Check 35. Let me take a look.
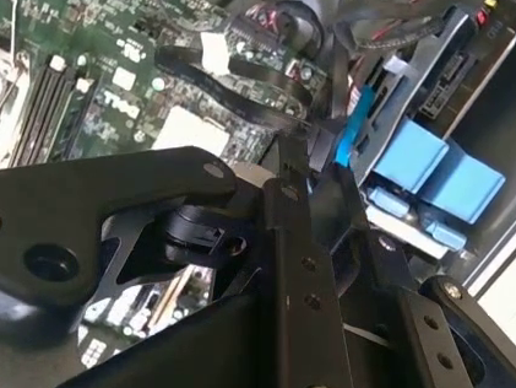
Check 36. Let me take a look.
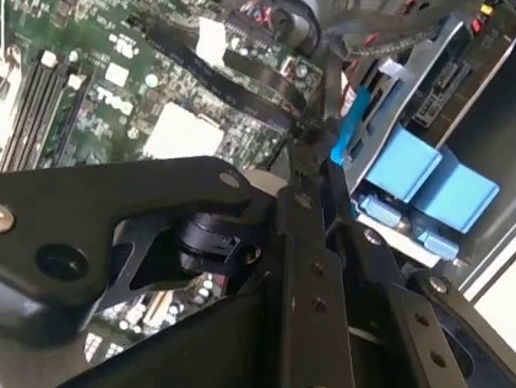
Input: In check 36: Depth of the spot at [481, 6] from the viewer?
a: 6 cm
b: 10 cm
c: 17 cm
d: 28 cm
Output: c
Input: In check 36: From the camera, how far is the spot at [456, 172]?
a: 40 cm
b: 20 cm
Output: b
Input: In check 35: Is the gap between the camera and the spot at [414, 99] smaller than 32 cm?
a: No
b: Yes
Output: b
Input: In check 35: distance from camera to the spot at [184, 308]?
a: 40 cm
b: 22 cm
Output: a
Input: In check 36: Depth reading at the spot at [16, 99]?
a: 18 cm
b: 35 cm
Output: b
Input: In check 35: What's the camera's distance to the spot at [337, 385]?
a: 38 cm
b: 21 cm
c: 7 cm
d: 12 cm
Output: c
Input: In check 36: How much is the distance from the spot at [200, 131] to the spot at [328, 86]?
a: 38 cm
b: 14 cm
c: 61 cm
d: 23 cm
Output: b
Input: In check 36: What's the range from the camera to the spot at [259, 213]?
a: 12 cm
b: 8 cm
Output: a
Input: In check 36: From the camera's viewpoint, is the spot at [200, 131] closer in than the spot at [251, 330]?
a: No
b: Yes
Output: a
